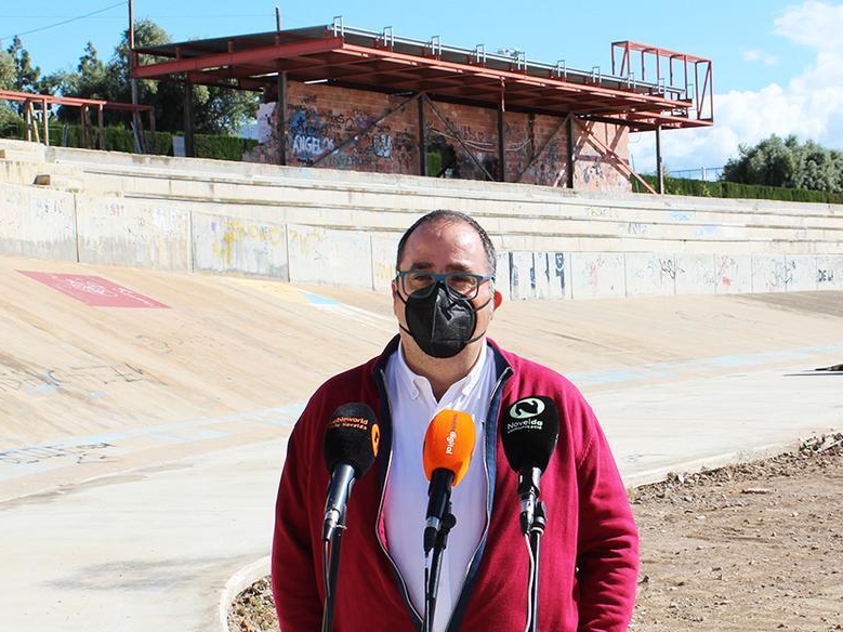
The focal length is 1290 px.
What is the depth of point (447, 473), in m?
2.570
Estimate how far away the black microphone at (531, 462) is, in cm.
269.7
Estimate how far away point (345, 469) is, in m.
2.633
